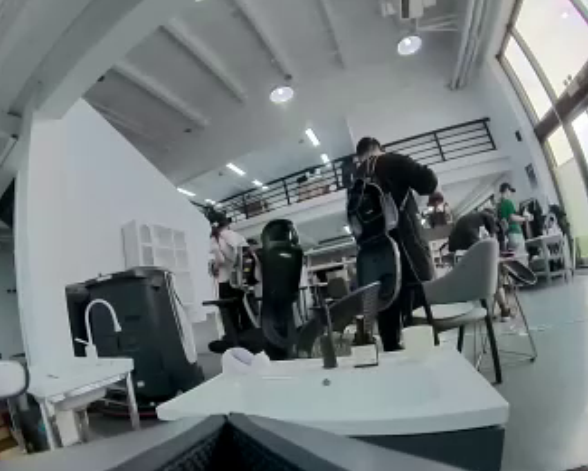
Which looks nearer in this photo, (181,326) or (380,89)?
(181,326)

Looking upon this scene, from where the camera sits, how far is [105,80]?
4.784m

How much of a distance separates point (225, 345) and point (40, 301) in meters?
1.230

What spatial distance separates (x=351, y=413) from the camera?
415mm

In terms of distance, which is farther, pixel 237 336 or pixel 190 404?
pixel 237 336

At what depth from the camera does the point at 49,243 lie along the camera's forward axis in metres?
1.375

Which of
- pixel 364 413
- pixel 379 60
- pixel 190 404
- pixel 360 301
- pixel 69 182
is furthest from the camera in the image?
pixel 379 60

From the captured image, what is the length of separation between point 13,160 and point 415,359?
3.267 meters

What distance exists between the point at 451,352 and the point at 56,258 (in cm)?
213.9

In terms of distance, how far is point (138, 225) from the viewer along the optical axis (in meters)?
2.981

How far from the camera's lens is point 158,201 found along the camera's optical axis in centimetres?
376.9

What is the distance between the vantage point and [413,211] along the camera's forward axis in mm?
1710

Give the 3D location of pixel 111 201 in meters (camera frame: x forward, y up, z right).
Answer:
(2.889, 0.481, -2.193)

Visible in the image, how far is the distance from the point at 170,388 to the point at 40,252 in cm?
125.2

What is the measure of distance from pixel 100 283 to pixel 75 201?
1.488 meters

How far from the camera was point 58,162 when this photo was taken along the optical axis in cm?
158.4

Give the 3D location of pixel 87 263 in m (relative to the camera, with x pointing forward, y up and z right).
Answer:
(2.315, -0.230, -2.115)

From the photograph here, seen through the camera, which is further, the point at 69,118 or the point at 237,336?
the point at 69,118

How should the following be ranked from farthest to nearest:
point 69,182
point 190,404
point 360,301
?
1. point 69,182
2. point 360,301
3. point 190,404

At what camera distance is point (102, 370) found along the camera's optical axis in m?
0.906

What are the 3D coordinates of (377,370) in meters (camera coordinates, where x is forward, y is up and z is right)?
(0.633, -0.327, 0.219)

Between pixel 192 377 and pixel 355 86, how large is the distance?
275.54 inches

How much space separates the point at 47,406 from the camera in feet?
2.052
